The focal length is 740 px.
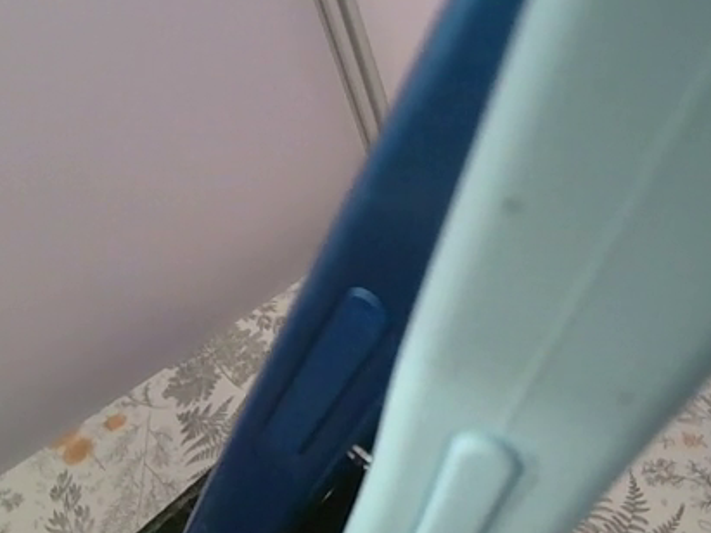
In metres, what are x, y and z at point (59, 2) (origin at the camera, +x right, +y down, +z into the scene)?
(-0.237, -0.212, 0.629)

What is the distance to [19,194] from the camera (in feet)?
2.193

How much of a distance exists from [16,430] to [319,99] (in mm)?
445

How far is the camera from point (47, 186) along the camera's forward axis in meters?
0.677

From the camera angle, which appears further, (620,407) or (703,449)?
(703,449)

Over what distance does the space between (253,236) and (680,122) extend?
0.780m

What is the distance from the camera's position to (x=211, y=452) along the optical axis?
62.6 cm

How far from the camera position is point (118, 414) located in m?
0.704

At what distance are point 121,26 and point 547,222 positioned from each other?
68.7 centimetres

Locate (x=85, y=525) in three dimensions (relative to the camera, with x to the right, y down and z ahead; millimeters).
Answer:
(-217, 210, 608)

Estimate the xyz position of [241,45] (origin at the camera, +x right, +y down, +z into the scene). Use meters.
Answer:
(-0.105, -0.206, 0.719)

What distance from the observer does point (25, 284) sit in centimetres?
69.9

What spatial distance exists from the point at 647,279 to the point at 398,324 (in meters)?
0.022

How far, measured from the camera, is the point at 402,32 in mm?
689

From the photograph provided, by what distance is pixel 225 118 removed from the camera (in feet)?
2.421

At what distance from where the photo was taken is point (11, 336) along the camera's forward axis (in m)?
0.711

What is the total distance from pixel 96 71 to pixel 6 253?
178 millimetres

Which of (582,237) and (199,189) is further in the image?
(199,189)

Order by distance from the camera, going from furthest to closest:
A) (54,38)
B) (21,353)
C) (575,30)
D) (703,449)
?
(21,353), (54,38), (703,449), (575,30)

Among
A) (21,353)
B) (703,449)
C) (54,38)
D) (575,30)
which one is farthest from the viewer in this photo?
(21,353)

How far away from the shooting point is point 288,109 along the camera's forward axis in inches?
30.28

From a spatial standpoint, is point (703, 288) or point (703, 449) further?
point (703, 449)
